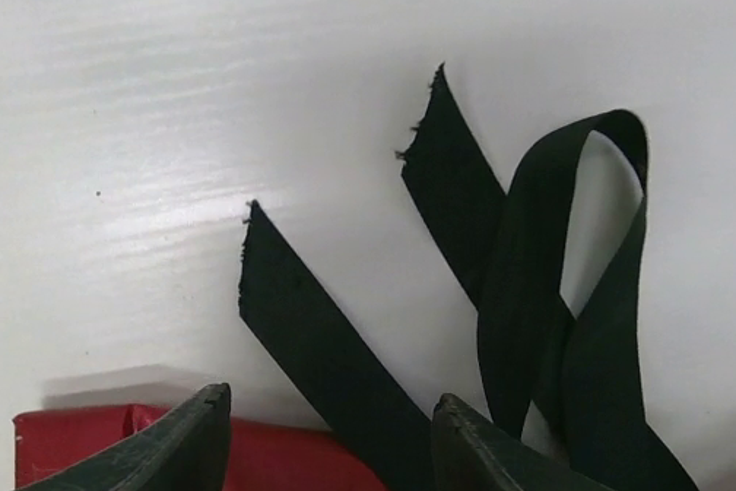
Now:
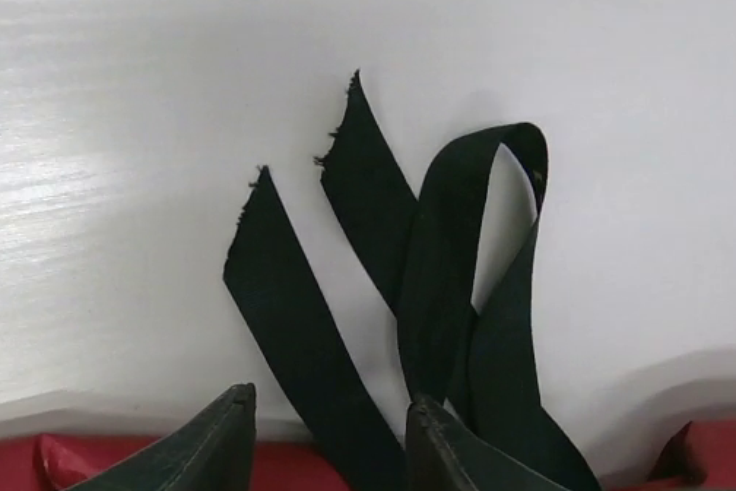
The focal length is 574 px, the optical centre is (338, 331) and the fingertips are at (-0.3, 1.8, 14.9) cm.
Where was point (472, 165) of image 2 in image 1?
[563, 155]
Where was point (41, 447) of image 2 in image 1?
[132, 416]
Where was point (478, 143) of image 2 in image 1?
[571, 133]
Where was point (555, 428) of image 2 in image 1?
[662, 448]
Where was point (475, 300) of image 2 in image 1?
[571, 302]
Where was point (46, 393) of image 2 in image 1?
[144, 366]
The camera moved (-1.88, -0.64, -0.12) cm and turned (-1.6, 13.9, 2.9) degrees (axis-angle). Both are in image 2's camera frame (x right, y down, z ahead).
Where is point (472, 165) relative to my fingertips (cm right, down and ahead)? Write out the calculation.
In image 1: (563, 155)
Lens distortion: small
With the camera's turn undone = (563, 155) rotated by (1.6, -13.9, -2.9) degrees = (406, 141)
Parallax in x = 406 - 472 = -66 px
Pixels from centre = 406 - 338 = 68 px
Depth = (focal length * move right - pixels from centre * move ahead) / parallax = (574 * (-1.88) - 68 * (-0.12)) / (-66) = (-1079.12 - (-8.16)) / (-66) = -1070.96 / (-66) = 16.2 cm
Right of the camera = (x - centre x) * depth / focal length = (472 - 338) * 16.2 / 574 = 3.8 cm
Down from the camera = (y - centre y) * depth / focal length = (165 - 331) * 16.2 / 574 = -4.7 cm
Offset = (right, down, depth) - fingertips = (3.8, -4.7, 16.2) - (-0.3, 1.8, 14.9) = (4.1, -6.5, 1.3) cm
Between the fingers? no
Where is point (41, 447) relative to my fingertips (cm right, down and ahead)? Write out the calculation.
In image 1: (132, 416)
Lens distortion: small
With the camera's turn undone = (132, 416) rotated by (1.6, -13.9, -2.9) degrees = (-37, 425)
Parallax in x = -37 - 41 = -78 px
Pixels from centre = -37 - 338 = -375 px
Depth = (focal length * move right - pixels from centre * move ahead) / parallax = (574 * (-1.88) - (-375) * (-0.12)) / (-78) = (-1079.12 - 45) / (-78) = -1124.12 / (-78) = 14.4 cm
Right of the camera = (x - centre x) * depth / focal length = (41 - 338) * 14.4 / 574 = -7.5 cm
Down from the camera = (y - centre y) * depth / focal length = (447 - 331) * 14.4 / 574 = 2.9 cm
Offset = (right, down, depth) - fingertips = (-7.5, 2.9, 14.4) - (-0.3, 1.8, 14.9) = (-7.2, 1.1, -0.5) cm
Between the fingers? no
